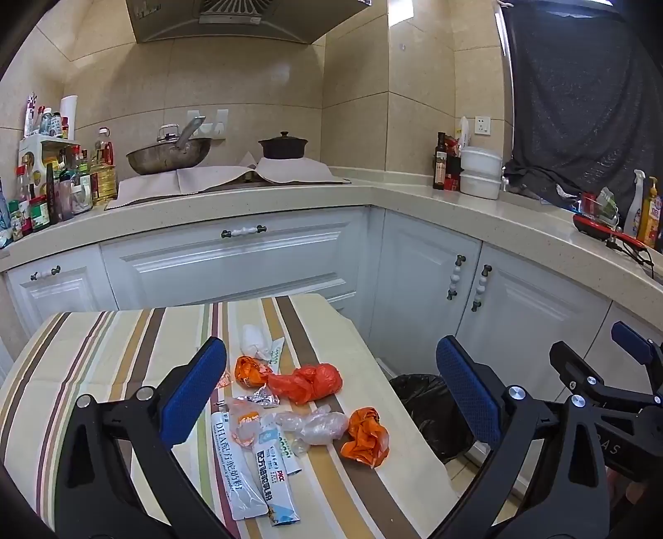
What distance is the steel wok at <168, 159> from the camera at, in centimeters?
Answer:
60.1
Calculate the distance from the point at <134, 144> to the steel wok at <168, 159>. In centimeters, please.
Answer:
44.8
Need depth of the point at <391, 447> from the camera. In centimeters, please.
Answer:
24.2
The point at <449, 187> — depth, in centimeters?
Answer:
94.1
